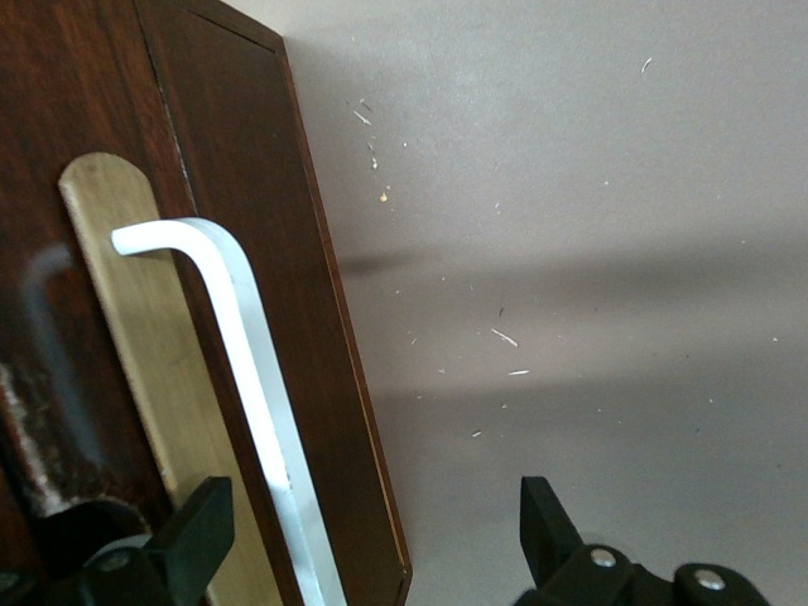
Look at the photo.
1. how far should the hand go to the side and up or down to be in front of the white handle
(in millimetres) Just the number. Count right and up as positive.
(-38, 77)
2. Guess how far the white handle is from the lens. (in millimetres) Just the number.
128
